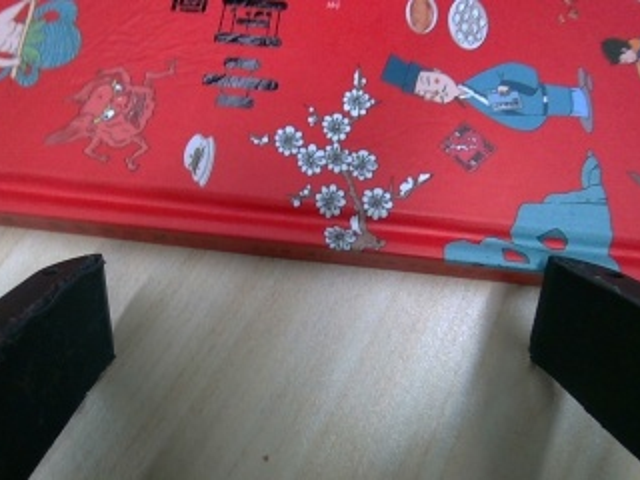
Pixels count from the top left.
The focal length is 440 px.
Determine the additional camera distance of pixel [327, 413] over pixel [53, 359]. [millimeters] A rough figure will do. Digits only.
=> 31
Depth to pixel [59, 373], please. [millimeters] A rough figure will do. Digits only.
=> 63
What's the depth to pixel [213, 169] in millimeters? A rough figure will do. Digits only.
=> 98
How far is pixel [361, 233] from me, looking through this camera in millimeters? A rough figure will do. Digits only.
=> 96
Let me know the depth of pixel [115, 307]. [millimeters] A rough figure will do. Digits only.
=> 95
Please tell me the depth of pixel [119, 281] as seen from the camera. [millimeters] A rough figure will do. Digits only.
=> 98
